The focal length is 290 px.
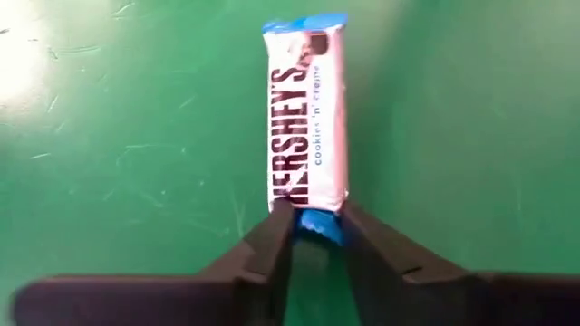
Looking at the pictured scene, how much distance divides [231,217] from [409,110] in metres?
0.08

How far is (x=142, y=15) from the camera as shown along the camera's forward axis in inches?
5.30

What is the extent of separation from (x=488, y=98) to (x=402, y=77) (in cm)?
3.5

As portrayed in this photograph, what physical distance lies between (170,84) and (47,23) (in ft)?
0.23

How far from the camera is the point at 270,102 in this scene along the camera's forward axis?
10.4cm

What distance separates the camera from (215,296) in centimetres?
3.5

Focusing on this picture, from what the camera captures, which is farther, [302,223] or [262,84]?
[262,84]

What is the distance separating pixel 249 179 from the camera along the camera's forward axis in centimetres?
11.1

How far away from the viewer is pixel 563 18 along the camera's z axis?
0.13 metres

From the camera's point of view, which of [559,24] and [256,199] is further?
[559,24]

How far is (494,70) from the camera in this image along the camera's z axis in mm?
121

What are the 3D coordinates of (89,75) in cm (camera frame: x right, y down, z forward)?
(-8.7, -3.8, 12.4)

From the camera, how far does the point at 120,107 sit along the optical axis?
119 millimetres

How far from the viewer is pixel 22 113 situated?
0.387 feet

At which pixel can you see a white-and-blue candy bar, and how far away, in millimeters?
[307, 127], 100 millimeters

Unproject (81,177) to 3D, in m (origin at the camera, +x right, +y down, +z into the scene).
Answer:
(-0.080, 0.005, 0.110)

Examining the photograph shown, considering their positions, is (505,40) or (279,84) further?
(505,40)

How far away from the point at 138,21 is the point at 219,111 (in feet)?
0.20
